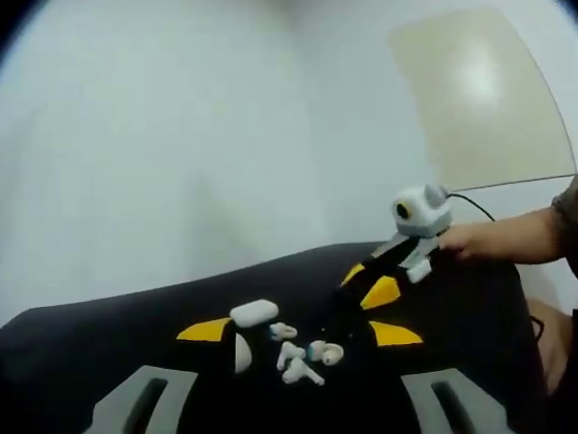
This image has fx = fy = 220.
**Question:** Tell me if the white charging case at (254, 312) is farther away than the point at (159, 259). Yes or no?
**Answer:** No.

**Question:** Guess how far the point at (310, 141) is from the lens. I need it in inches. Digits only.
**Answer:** 38.8

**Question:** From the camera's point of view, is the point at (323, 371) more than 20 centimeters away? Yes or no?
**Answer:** No.

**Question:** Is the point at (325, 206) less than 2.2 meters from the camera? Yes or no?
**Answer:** Yes.

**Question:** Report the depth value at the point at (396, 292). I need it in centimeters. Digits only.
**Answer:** 22.7

